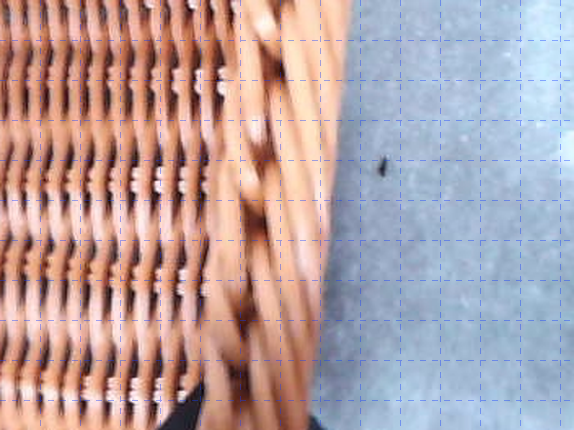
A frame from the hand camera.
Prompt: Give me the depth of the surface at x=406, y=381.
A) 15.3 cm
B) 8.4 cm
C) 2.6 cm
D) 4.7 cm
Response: A) 15.3 cm

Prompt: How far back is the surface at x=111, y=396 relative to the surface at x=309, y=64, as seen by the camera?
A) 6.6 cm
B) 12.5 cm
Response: A) 6.6 cm

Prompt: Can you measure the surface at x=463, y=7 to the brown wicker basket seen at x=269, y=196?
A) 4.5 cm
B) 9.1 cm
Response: B) 9.1 cm

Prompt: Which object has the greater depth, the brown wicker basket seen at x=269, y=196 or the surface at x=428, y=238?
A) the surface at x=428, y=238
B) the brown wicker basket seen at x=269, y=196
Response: A) the surface at x=428, y=238

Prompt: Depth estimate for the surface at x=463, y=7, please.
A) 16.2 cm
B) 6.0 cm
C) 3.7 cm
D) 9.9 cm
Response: A) 16.2 cm

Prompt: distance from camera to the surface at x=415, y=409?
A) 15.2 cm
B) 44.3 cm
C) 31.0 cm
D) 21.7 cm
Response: A) 15.2 cm

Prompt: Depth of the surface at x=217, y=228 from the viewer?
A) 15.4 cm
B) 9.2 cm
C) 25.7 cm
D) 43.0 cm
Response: B) 9.2 cm

